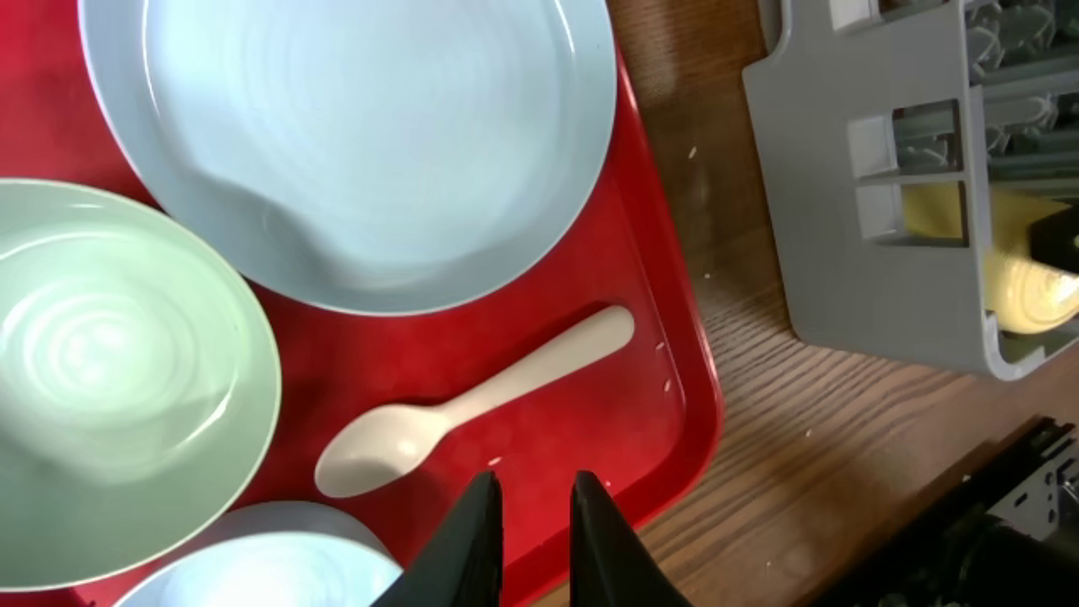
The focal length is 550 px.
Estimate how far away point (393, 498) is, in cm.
24.4
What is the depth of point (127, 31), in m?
0.17
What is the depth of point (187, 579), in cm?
21.2
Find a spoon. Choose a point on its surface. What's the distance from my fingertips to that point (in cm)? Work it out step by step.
Where the fingertips would meet: pixel (535, 498), depth ≈ 9.5 cm
Spoon: pixel (472, 405), depth ≈ 24.3 cm
Ahead = object depth − fingertip depth = 24.3 − 9.5 = 14.8 cm
Right of the fingertips ≈ -2.9 cm
Down from the fingertips ≈ 1.1 cm
Straight-line distance = √(ahead² + right² + down²) = √(14.8² + (-2.9)² + 1.1²) = 15.1 cm
